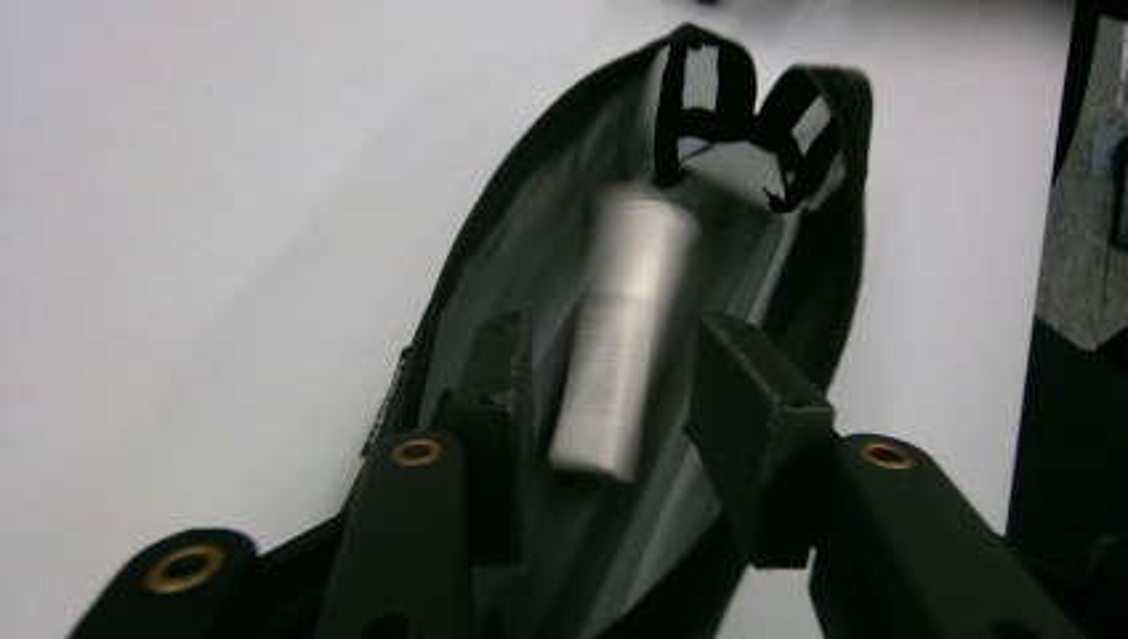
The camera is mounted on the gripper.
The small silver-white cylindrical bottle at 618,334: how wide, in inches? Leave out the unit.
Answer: 1.1
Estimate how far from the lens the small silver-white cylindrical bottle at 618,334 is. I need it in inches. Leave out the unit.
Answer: 7.4
